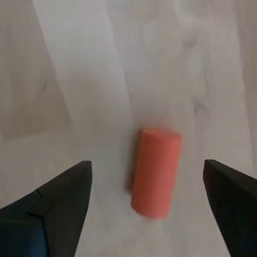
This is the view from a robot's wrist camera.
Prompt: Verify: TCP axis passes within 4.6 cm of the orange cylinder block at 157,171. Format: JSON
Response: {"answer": true}

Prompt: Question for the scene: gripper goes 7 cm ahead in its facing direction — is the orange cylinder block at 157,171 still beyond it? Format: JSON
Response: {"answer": false}

